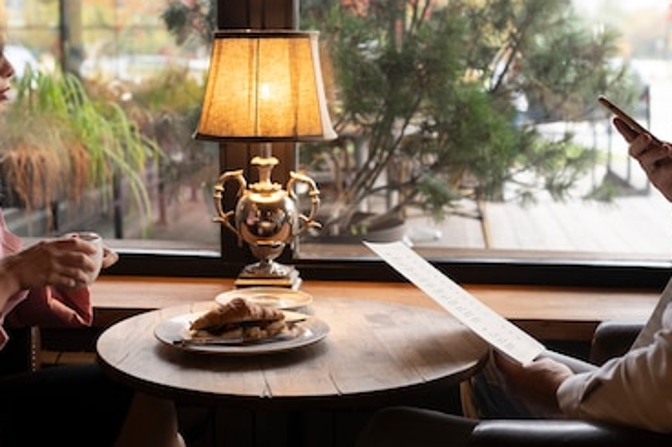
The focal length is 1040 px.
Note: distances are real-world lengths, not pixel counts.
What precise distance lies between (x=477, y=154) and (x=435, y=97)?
0.61ft

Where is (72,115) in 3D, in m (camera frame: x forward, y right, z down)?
(2.91, -0.74, -0.30)

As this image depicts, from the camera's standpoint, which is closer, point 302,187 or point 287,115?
point 287,115

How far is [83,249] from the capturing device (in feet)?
6.10

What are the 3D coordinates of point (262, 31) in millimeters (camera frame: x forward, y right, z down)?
(2321, -165, -428)

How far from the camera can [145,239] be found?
9.71 feet

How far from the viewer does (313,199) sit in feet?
8.42

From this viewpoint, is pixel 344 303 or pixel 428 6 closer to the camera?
pixel 344 303

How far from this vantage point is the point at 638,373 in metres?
1.40

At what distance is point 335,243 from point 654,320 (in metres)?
1.18

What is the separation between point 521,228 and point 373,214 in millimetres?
404

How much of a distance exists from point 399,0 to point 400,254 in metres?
0.87

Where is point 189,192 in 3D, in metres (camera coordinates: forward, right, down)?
(2.89, -0.41, -0.09)

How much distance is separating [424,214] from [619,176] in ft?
1.74

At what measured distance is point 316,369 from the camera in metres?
1.78

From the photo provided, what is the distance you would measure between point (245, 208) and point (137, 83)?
27.7 inches

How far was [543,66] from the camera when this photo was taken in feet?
8.90

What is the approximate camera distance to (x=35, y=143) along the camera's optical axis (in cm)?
292

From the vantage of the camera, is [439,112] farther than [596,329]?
Yes

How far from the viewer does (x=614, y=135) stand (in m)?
2.74

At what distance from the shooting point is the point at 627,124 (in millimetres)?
1962
